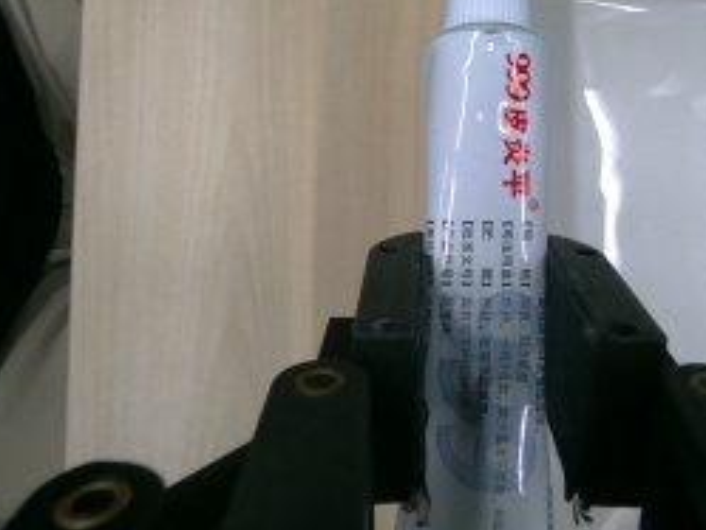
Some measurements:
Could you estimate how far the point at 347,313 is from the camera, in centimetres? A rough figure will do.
It's 27 centimetres away.
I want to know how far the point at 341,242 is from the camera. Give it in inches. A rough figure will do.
11 inches, roughly.
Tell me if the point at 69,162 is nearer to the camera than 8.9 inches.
no
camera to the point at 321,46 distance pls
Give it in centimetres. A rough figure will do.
It's roughly 28 centimetres from the lens.
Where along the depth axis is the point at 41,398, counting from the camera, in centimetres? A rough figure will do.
34 centimetres or so.
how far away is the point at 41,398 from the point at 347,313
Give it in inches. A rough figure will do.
7 inches
